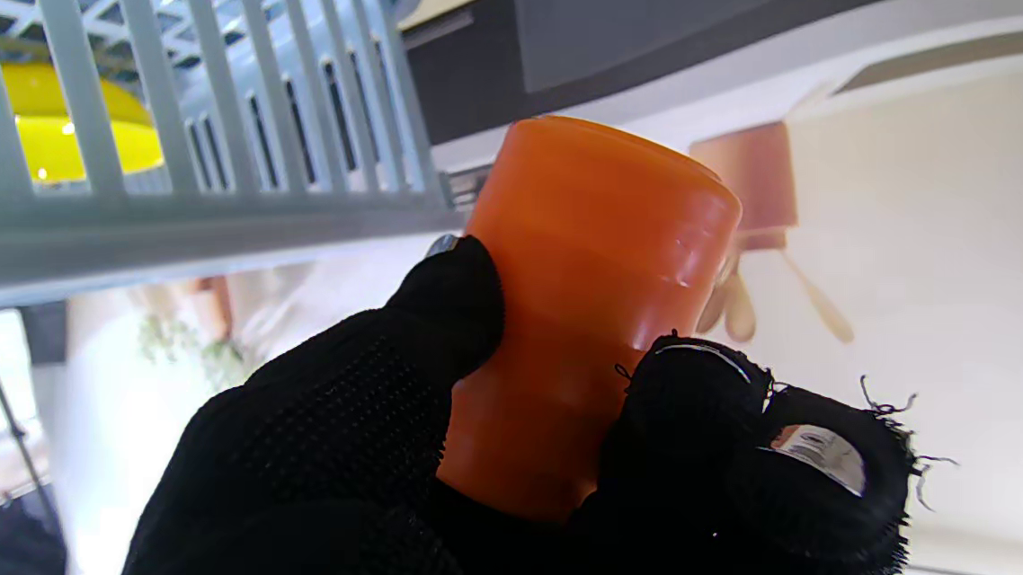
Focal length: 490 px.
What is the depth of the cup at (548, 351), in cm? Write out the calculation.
Real size ≈ 8.9 cm
Edge pixels: (483, 501), (641, 137)
Size in the image = sqrt((641 - 483)^2 + (501 - 137)^2) = 397 px
Depth = focal length * real size / size in the image = 490 * 8.9 / 397 = 11.0 cm
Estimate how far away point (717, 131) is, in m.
0.375
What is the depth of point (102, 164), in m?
0.135
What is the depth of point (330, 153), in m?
0.207
